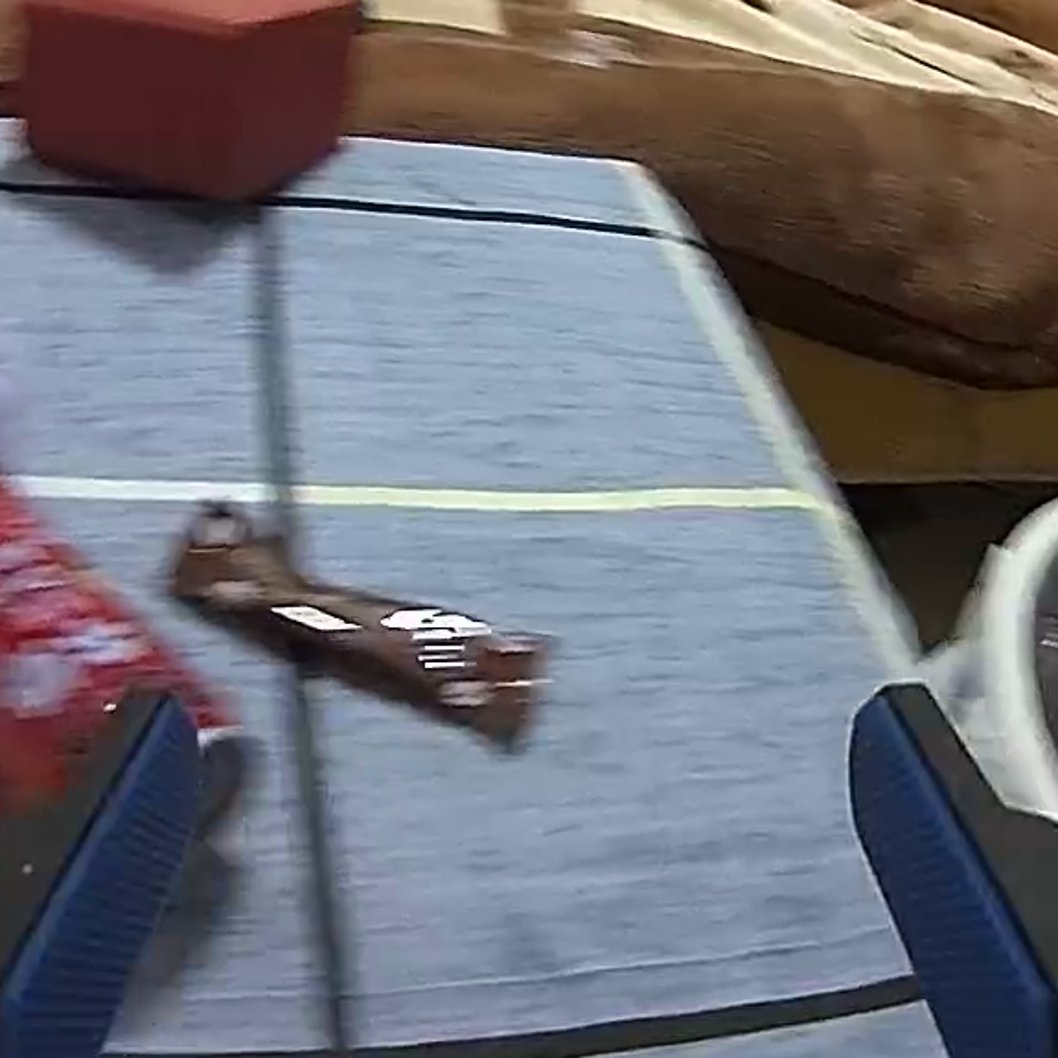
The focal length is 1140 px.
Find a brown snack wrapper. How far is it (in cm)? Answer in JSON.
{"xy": [381, 641], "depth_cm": 25.7}
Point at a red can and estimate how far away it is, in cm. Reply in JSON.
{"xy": [23, 655], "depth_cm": 18.4}
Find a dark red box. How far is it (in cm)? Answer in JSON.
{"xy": [186, 78], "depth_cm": 35.8}
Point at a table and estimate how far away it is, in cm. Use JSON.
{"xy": [501, 337], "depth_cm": 37.0}
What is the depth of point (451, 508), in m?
0.305
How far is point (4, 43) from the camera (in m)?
0.565
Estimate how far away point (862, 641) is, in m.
0.295
